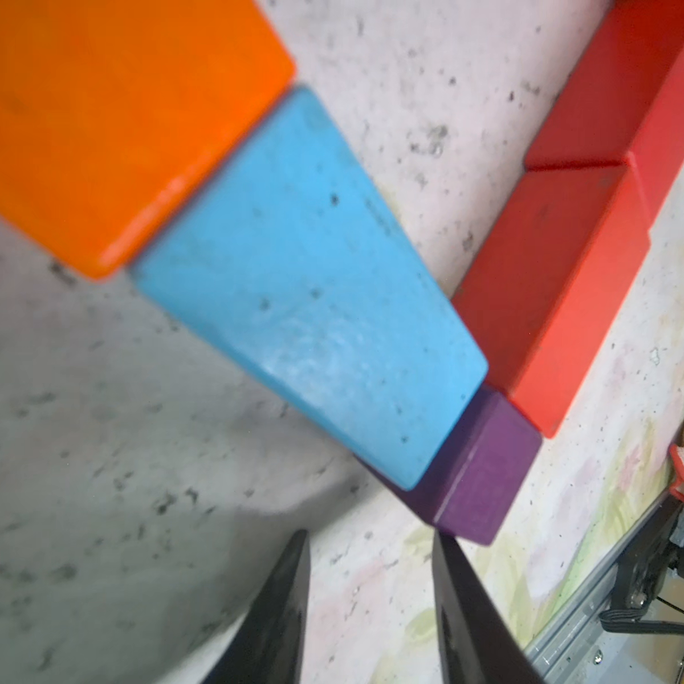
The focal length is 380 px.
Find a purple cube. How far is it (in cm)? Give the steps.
Location: (461, 497)
Edge pixels: (426, 522), (529, 422)
Size in pixels = √((529 - 426)² + (522 - 422)²) = 144 px
Real size ≈ 3.2 cm
Depth = focal length × real size / size in pixels = 380 × 3.2 / 144 = 8.4 cm
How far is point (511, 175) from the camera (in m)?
0.110
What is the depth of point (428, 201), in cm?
9.4
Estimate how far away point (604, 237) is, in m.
0.091
